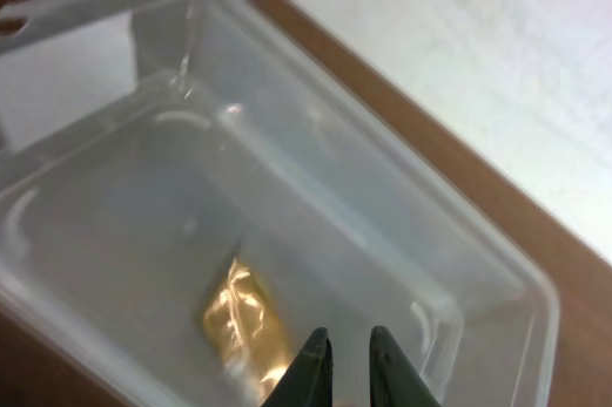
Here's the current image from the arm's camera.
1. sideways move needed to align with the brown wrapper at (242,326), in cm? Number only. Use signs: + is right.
-7.4
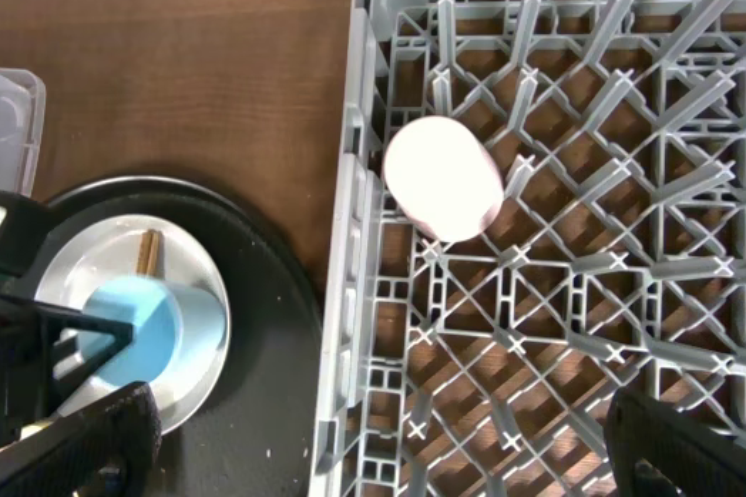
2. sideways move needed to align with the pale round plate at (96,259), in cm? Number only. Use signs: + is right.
-25.1
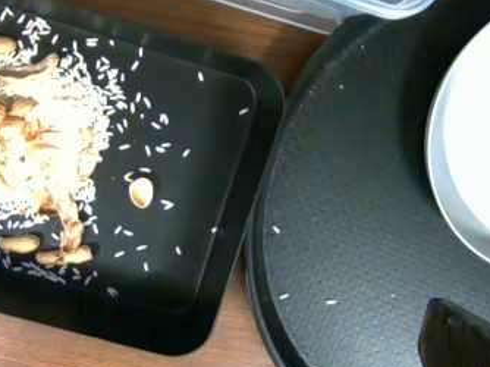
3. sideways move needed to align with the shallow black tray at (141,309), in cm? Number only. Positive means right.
-3.6
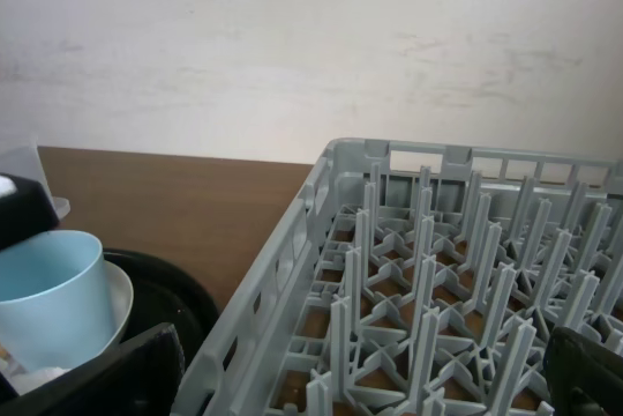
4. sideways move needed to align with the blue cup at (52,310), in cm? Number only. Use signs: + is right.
-17.3
